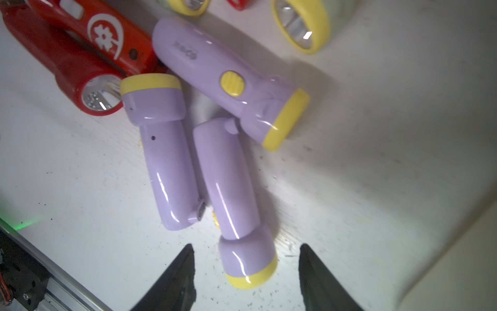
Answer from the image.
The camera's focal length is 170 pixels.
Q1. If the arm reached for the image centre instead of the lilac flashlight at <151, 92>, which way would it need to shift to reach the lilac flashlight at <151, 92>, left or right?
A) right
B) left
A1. B

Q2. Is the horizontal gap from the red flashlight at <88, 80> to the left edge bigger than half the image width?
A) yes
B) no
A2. B

